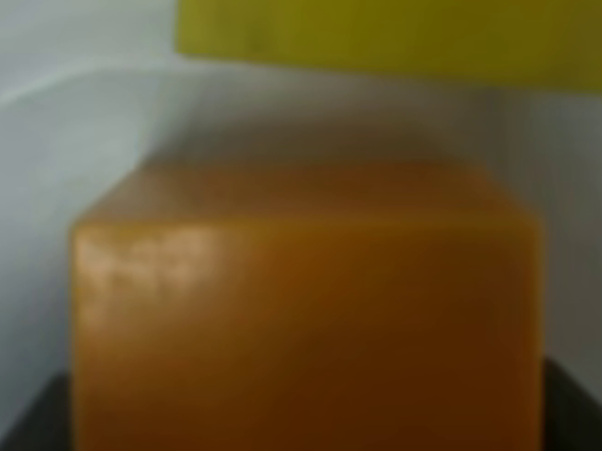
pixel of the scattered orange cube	(307, 363)
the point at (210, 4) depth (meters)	0.092
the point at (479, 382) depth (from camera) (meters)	0.101
